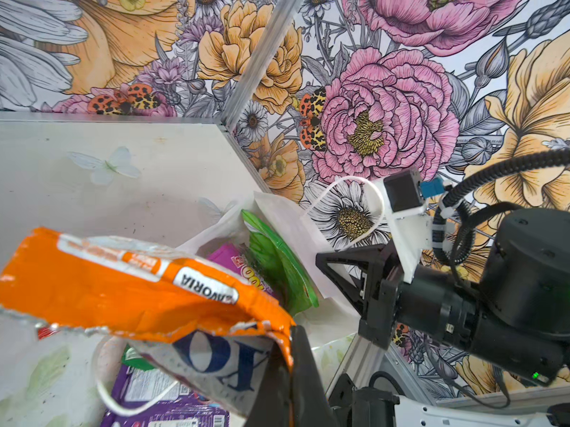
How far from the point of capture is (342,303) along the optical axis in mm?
287

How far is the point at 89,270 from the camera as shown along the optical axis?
3.05 inches

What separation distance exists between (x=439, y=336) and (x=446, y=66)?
490 mm

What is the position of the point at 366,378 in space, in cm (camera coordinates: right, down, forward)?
(18.7, 35.3, 55.2)

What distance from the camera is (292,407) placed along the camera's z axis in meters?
0.065

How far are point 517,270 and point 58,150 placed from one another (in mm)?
649

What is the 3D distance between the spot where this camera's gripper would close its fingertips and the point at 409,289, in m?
0.162

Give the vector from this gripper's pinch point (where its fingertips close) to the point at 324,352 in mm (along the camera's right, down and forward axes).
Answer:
(84, 237, 432)

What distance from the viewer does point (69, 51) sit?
1.413 feet

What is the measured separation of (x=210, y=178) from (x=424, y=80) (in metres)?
0.533

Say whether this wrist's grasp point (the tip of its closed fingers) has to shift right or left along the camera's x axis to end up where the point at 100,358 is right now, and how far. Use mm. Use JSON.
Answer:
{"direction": "left", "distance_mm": 248}

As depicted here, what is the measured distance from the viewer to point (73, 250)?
77 millimetres

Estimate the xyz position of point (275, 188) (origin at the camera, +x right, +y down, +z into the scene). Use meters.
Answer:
(-0.030, -0.081, 0.807)

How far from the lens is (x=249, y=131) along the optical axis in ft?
2.644

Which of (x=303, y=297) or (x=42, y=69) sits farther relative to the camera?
(x=42, y=69)

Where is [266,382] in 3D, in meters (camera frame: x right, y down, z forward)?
(-0.005, 0.044, 0.069)

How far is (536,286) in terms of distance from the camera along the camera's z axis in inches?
5.47

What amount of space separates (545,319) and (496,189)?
0.432 meters

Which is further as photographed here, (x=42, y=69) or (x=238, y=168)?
(x=238, y=168)

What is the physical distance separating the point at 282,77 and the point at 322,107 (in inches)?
6.15

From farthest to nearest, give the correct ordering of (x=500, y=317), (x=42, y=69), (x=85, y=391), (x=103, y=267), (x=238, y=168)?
(x=238, y=168) > (x=42, y=69) > (x=85, y=391) > (x=500, y=317) > (x=103, y=267)

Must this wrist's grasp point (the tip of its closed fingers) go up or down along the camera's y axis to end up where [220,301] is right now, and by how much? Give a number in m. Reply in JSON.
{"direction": "up", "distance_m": 0.020}

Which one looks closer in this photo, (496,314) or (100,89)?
(496,314)

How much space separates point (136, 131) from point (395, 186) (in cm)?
59.9

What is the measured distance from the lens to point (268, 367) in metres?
0.074

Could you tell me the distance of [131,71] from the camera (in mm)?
522

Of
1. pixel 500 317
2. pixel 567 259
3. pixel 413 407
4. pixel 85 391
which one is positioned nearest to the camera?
pixel 567 259
